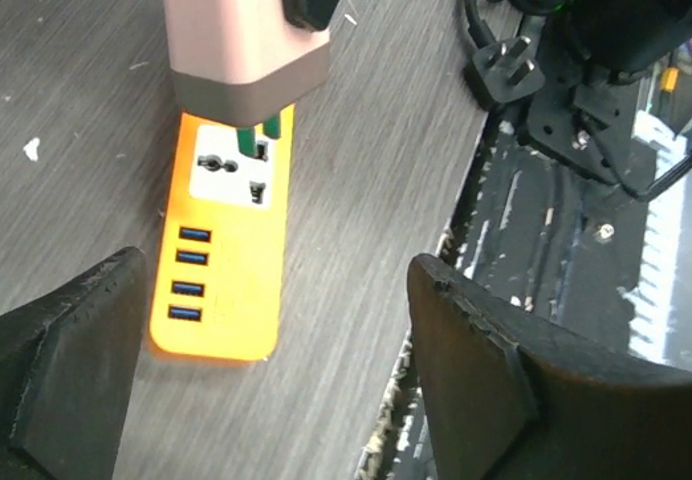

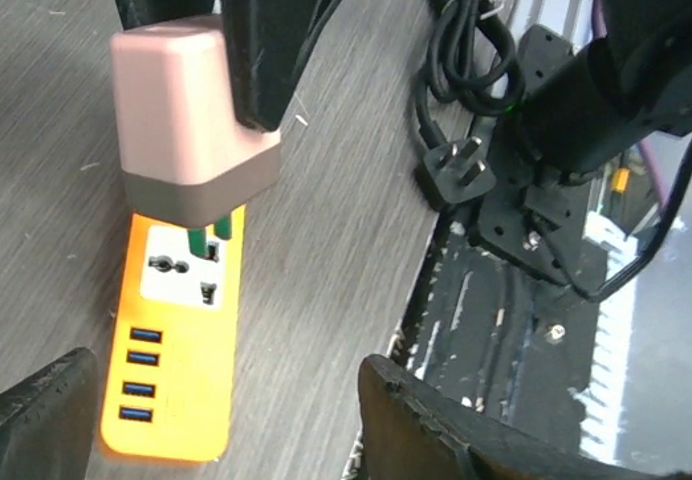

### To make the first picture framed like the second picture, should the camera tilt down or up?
up

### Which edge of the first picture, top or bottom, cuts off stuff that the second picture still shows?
top

